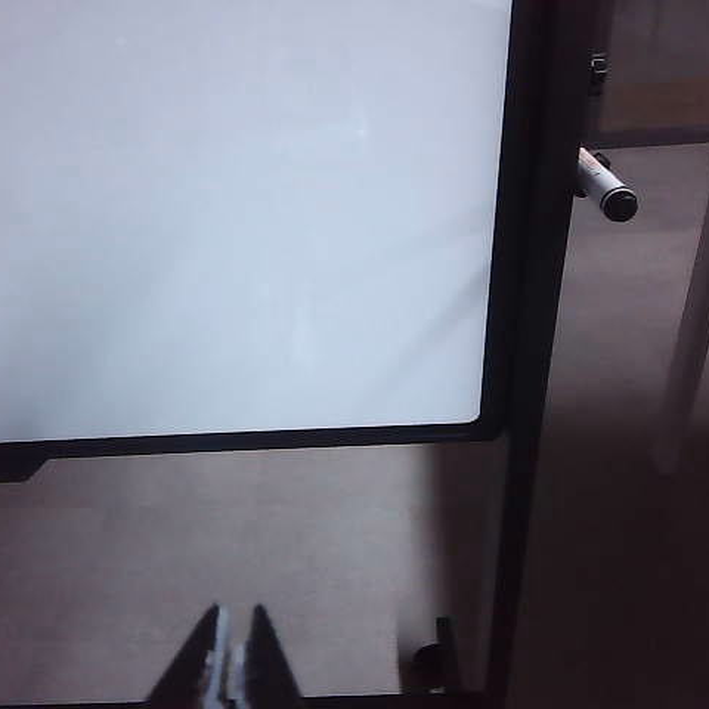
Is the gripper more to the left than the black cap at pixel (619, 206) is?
yep
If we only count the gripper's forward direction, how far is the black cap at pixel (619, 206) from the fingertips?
About 10.5 in.
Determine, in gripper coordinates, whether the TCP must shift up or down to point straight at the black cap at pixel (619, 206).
Down.
